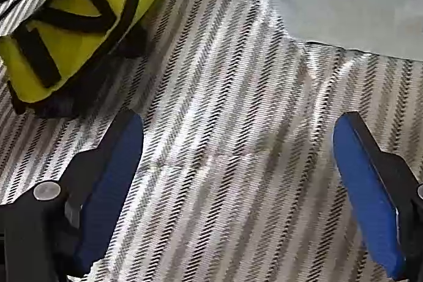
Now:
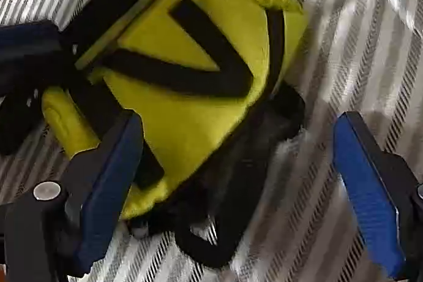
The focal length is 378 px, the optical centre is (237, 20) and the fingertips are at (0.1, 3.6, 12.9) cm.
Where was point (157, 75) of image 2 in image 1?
[67, 23]
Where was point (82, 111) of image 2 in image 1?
[21, 51]
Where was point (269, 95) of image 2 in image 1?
[125, 30]
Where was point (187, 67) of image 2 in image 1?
[83, 16]
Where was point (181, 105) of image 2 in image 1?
[76, 39]
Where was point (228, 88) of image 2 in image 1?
[102, 26]
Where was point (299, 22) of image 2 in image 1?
out of view
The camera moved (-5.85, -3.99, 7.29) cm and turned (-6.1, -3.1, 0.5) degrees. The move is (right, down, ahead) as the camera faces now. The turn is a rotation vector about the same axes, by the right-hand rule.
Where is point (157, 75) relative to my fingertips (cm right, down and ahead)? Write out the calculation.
In image 1: (67, 23)
Lens distortion: large, but it has little effect on this depth
Without the rotation = (67, 23) rotated by (6.1, 3.1, -0.5) degrees = (90, -16)
Parallax in y = -16 - 75 = -91 px
Pixels from centre = -16 - 20 = -36 px
Depth = (focal length × move down - pixels from centre × move ahead) / parallax = (378 × (-3.99) - (-36) × 7.29) / (-91) = (-1508.22 - (-262.44)) / (-91) = -1245.78 / (-91) = 13.7 cm
Right of the camera = (x - centre x) × depth / focal length = (157 - 237) × 13.7 / 378 = -2.9 cm
Down from the camera = (y - centre y) × depth / focal length = (75 - 20) × 13.7 / 378 = 2.0 cm
Offset = (right, down, depth) - fingertips = (-2.9, 2.0, 13.7) - (0.1, 3.6, 12.9) = (-3.0, -1.6, 0.8) cm
Is that point where the fingertips would close? maybe
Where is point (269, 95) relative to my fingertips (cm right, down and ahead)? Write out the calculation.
In image 1: (125, 30)
Lens distortion: small
Without the rotation = (125, 30) rotated by (6.1, 3.1, -0.5) degrees = (147, -9)
Parallax in x = 147 - 269 = -122 px
Pixels from centre = 147 - 237 = -90 px
Depth = (focal length × move right - pixels from centre × move ahead) / parallax = (378 × (-5.85) - (-90) × 7.29) / (-122) = (-2211.3 - (-656.1)) / (-122) = -1555.2 / (-122) = 12.7 cm
Right of the camera = (x - centre x) × depth / focal length = (269 - 237) × 12.7 / 378 = 1.1 cm
Down from the camera = (y - centre y) × depth / focal length = (95 - 20) × 12.7 / 378 = 2.5 cm
Offset = (right, down, depth) - fingertips = (1.1, 2.5, 12.7) - (0.1, 3.6, 12.9) = (1.0, -1.1, -0.2) cm
Is that point where the fingertips would close? maybe
